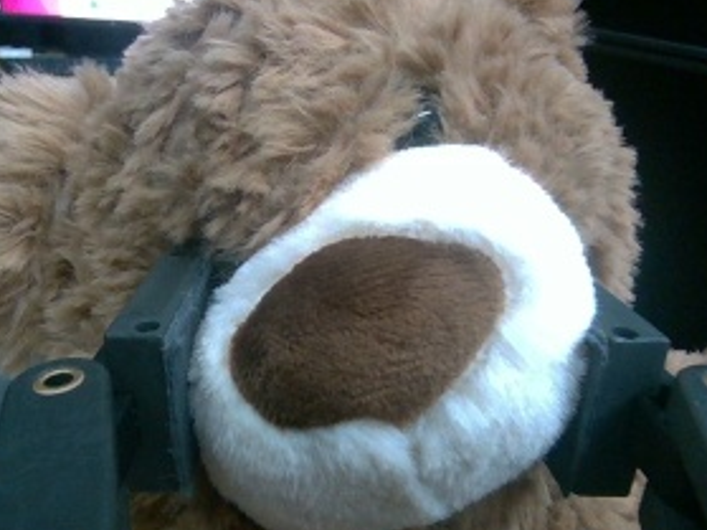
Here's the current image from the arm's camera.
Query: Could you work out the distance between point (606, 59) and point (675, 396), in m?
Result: 1.14
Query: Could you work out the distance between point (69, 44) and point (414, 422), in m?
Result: 1.73
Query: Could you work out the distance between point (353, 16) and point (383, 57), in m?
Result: 0.01
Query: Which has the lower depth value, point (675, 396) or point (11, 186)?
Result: point (675, 396)
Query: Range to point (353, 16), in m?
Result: 0.09
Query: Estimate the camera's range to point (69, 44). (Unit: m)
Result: 1.47
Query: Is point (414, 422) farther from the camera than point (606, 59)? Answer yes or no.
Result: No.
